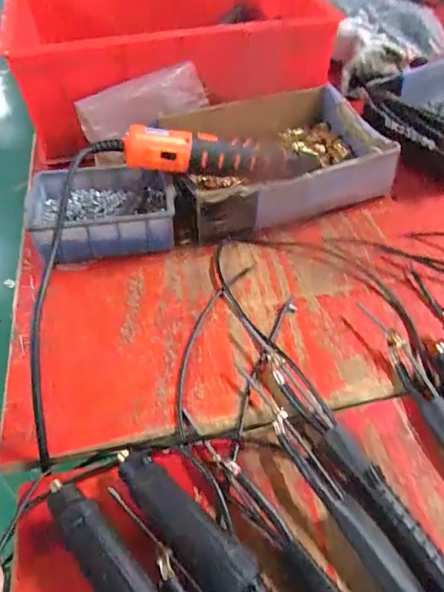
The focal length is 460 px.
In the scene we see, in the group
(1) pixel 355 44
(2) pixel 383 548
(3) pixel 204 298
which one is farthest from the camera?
(1) pixel 355 44

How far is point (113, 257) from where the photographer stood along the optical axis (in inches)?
19.07

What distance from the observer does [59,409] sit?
37.1 cm

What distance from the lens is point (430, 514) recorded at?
0.312 m

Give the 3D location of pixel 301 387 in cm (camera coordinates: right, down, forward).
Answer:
(6.4, 7.3, 37.1)

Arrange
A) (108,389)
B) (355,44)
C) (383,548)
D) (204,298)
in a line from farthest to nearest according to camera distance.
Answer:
1. (355,44)
2. (204,298)
3. (108,389)
4. (383,548)

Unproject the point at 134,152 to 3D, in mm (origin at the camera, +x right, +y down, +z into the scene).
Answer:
(-86, -140, 455)

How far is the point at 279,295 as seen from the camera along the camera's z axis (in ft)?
1.460

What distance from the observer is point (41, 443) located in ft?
1.134

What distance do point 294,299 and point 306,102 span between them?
303 mm

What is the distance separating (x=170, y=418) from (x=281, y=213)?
24.6 cm

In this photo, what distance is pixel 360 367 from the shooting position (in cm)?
39.2

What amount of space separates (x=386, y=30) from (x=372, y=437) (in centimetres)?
72.2

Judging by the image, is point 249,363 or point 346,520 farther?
point 249,363

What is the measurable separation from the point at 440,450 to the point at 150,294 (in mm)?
283

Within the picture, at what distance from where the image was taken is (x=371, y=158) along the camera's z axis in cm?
48.4

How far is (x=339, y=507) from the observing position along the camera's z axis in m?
0.301

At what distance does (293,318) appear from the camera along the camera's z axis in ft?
1.396

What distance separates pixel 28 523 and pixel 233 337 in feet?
0.686

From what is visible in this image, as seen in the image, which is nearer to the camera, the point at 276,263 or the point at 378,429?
the point at 378,429

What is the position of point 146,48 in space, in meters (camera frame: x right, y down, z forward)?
(-0.087, -0.285, 0.537)

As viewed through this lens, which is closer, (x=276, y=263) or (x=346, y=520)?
(x=346, y=520)

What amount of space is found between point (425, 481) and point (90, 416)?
253 millimetres
